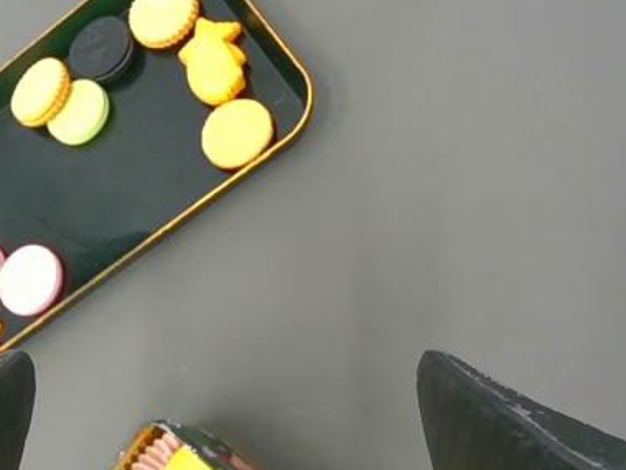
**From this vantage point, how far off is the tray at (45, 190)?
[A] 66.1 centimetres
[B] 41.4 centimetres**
[B] 41.4 centimetres

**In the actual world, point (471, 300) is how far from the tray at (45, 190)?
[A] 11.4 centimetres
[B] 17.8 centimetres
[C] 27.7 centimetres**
[C] 27.7 centimetres

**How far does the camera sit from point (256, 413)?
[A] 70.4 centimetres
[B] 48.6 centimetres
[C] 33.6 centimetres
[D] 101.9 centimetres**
[C] 33.6 centimetres

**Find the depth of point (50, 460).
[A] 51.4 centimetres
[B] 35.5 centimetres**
[B] 35.5 centimetres

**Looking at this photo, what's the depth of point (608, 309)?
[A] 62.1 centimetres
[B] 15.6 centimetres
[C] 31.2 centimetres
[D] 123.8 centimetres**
[C] 31.2 centimetres

